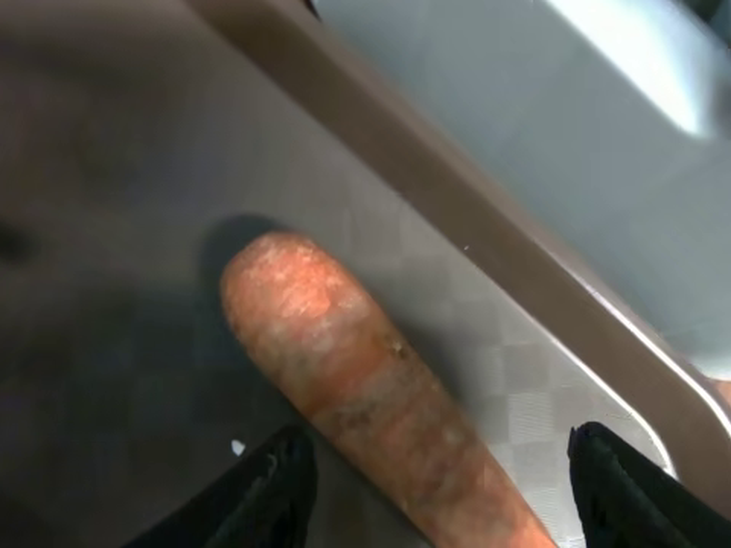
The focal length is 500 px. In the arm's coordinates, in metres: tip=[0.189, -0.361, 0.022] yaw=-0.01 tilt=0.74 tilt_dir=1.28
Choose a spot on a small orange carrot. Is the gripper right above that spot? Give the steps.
Small orange carrot: pixel (347, 373)
Where the gripper would land: (431, 448)
Gap right in the picture ≈ -0.017 m
Gap up in the picture ≈ 0.014 m
Picture right, in the arm's axes = (cos(yaw), sin(yaw)) = (cos(-0.01), sin(-0.01)) = (1.000, -0.010)
Picture up, in the arm's axes = (-sin(yaw), cos(yaw)) = (0.010, 1.000)
Move = gap right * picture right + gap up * picture up = -0.017 * (1.000, -0.010) + 0.014 * (0.010, 1.000) = (-0.017, 0.014) m
Target = tip + move = (0.189, -0.361) + (-0.017, 0.014) = (0.172, -0.347) m
Distance to move = sqrt((-0.017)^2 + 0.014^2) = 0.022 m
Lined up (within 0.02 m)? 0.022 >= 0.02, so no
